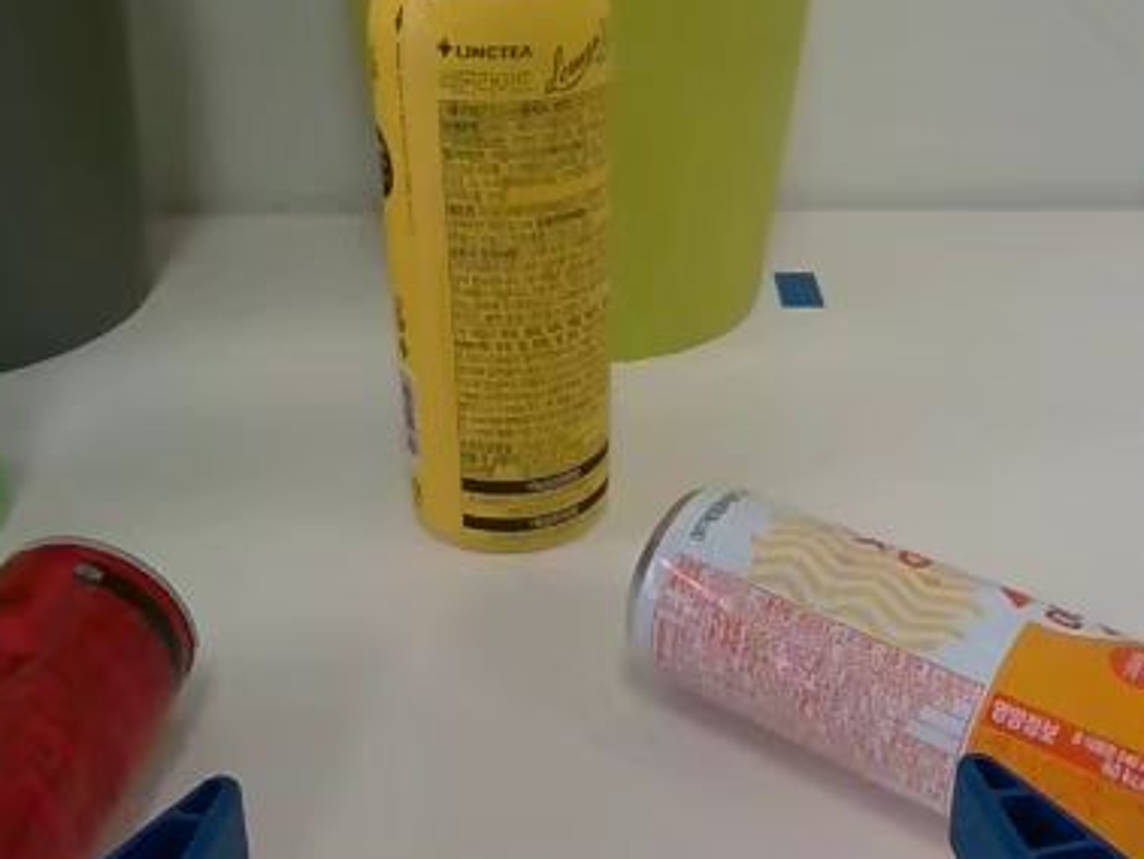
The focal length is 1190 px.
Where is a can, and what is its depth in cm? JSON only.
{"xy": [870, 657], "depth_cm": 25.8}
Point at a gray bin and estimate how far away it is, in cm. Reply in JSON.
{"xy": [1, 25], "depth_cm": 41.1}
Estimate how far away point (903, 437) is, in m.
0.424
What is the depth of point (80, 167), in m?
0.460
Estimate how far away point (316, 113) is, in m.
0.587
